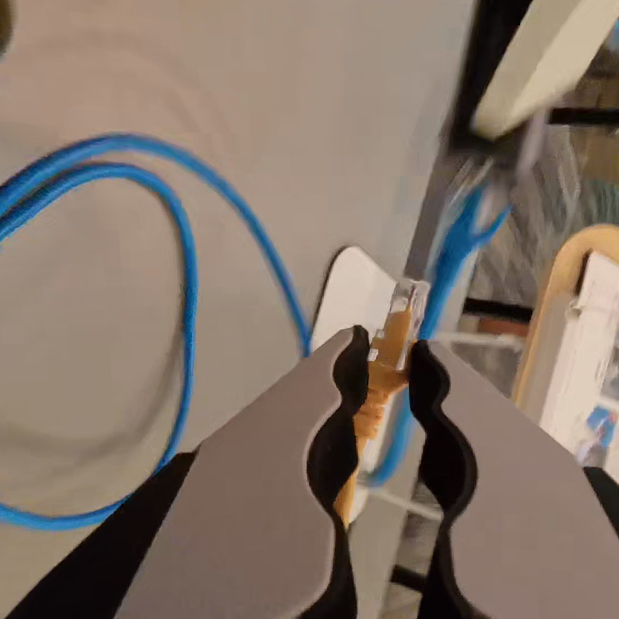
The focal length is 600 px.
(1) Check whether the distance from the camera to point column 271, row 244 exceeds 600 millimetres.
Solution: No
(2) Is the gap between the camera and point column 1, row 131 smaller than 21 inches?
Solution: Yes
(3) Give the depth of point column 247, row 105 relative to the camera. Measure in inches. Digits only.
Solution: 14.6
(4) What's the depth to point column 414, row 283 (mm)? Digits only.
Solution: 147
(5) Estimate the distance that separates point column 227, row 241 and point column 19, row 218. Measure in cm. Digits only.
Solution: 12.4
